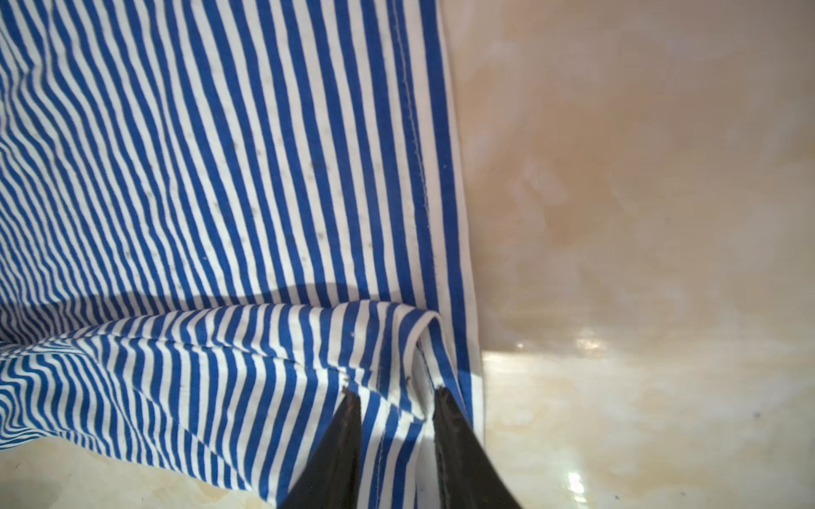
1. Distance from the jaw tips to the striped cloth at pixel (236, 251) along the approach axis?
Looks like 4.6 cm.
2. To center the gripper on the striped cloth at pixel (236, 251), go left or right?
It's left for the striped cloth at pixel (236, 251).
